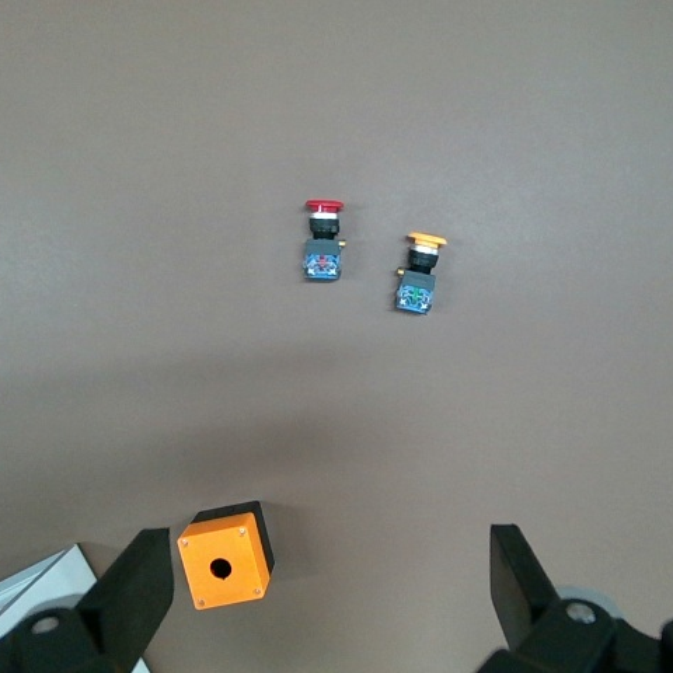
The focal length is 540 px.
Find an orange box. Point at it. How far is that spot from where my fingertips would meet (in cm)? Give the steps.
Where the fingertips would meet: pixel (330, 536), depth: about 16.4 cm
Orange box: pixel (225, 546), depth: about 53.2 cm
Forward = object depth - fingertip depth = 53.2 - 16.4 = 36.8 cm
Right of the fingertips: about -12.9 cm
Down from the fingertips: about 14.4 cm
Total distance = sqrt(forward^2 + right^2 + down^2) = sqrt(36.8^2 + (-12.9)^2 + 14.4^2) = 41.6 cm
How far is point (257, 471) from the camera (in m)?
0.589
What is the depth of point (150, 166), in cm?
55.2
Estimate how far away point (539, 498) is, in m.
0.587
